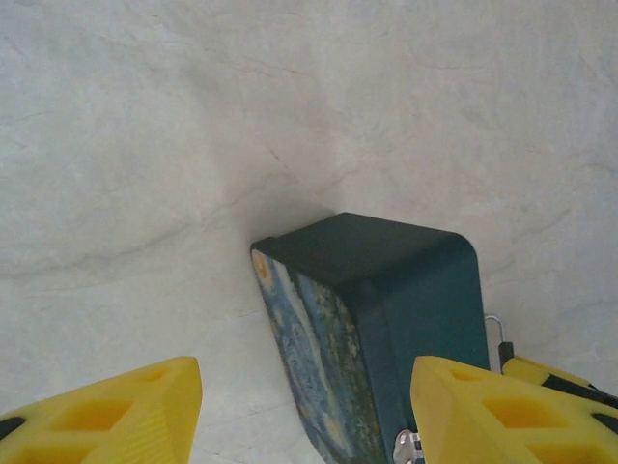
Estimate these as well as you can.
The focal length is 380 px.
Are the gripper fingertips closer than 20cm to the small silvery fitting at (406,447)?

yes

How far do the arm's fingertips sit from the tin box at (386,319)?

7.7cm

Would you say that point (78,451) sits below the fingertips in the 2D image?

yes

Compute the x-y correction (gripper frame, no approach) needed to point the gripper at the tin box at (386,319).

3.5cm right, 3.2cm down

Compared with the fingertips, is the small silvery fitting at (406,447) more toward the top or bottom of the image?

bottom

